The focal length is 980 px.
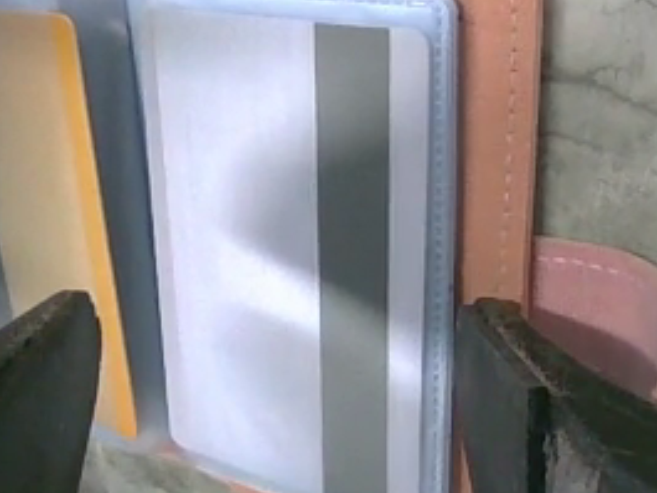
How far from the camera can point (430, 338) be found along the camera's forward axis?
15.5 centimetres

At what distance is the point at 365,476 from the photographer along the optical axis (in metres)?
0.170

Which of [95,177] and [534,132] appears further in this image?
[95,177]

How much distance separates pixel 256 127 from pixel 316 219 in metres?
0.018

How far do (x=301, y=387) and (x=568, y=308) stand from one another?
0.049 metres

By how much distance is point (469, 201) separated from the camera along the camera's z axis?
5.74 inches

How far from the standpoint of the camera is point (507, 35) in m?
0.136

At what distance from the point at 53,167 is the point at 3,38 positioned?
0.025 m

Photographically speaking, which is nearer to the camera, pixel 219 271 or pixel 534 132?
pixel 534 132

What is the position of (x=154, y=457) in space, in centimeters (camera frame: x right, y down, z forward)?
(-3.8, 4.6, 21.5)

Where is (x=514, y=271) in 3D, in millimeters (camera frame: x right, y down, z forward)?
(28, 4, 147)

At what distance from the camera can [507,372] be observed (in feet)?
0.361

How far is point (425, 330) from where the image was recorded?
0.155 m

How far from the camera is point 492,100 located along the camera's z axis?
13.9 centimetres

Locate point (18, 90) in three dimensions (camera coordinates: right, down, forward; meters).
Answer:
(-0.057, -0.029, 0.177)

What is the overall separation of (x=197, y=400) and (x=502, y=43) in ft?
0.297

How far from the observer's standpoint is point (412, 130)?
14.3cm

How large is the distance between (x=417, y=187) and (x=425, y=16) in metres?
0.026

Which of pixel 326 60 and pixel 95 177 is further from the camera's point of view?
pixel 95 177

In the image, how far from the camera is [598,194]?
0.460 feet

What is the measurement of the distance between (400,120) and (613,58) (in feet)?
0.102
